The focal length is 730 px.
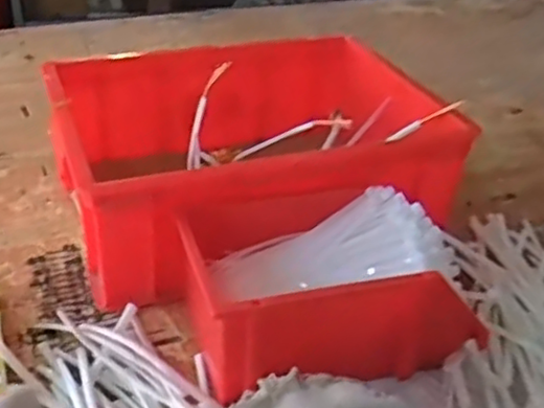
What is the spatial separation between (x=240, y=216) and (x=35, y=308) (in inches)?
8.81

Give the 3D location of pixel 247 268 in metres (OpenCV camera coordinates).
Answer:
(-0.023, 0.061, 0.689)

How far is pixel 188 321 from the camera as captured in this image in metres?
0.71

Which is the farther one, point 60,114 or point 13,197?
point 13,197

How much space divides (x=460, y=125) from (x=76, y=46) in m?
0.83

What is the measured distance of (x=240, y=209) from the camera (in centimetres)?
68.3

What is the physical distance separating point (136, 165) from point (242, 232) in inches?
14.17

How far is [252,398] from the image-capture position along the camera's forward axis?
0.52m

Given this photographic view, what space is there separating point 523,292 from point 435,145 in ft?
0.68

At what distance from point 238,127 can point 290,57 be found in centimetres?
13.1

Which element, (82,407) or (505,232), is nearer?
(82,407)

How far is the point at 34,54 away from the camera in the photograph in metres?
1.34

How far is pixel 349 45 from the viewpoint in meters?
1.02

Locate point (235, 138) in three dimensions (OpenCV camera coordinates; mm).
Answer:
(-55, -99, 1092)

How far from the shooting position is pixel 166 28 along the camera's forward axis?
1.56 metres

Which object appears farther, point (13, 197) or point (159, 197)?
point (13, 197)

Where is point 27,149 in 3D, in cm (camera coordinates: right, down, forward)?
(-34.4, -7.8, 100.4)

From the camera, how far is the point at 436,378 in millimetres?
660

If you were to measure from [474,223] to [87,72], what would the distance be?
0.53 meters

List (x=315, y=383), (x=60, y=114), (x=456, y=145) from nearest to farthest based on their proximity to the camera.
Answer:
(x=315, y=383)
(x=60, y=114)
(x=456, y=145)

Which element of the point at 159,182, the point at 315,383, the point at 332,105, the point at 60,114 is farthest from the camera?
the point at 332,105

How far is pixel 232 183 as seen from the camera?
0.67 m

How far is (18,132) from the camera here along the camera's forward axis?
41.39 inches
